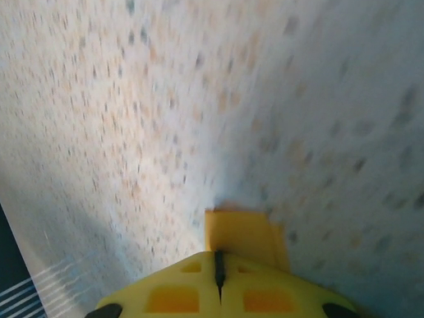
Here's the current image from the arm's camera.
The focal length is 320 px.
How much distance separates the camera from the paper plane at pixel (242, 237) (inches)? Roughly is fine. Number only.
3

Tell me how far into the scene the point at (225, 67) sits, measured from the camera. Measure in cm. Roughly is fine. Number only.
7

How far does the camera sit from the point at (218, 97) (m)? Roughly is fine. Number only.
0.07

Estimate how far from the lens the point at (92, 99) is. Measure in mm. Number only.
125

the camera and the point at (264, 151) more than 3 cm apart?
yes

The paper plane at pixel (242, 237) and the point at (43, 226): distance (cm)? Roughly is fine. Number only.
29

